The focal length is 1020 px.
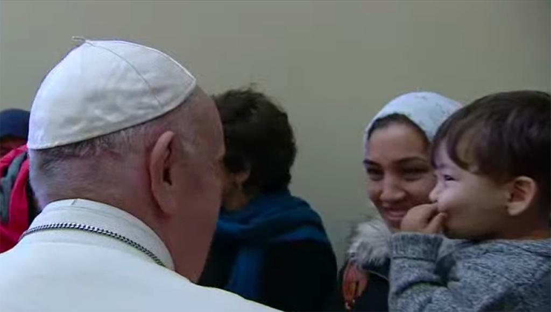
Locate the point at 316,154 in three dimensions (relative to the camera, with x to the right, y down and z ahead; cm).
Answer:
(12, 0, 289)

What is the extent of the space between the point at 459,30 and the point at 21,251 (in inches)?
74.2

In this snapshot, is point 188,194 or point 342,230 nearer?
point 188,194

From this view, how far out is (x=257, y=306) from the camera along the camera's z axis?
1161 millimetres

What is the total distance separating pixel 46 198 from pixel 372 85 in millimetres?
1740

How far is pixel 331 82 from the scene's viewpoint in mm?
2850

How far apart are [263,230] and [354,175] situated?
0.57 meters

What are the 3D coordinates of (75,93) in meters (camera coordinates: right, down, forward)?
(-0.24, -0.08, 1.23)

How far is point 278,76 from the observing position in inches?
113

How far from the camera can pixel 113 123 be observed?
1.19 meters

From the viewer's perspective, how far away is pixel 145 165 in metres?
1.18

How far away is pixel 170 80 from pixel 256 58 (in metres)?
1.64

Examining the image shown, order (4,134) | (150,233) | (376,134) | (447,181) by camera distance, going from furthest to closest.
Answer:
(4,134) → (376,134) → (447,181) → (150,233)

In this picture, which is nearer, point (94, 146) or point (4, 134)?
point (94, 146)

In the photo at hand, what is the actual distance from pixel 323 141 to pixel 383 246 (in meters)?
0.81

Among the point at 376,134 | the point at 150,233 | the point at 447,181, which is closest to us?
the point at 150,233

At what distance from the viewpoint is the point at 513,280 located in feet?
4.96

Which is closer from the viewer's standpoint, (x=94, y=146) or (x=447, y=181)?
(x=94, y=146)

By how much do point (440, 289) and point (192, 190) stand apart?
0.52m

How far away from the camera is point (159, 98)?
1.22 metres

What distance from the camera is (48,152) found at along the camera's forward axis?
121cm

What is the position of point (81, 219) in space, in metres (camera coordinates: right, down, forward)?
(-0.22, 0.07, 1.16)

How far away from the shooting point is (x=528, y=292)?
1518 mm
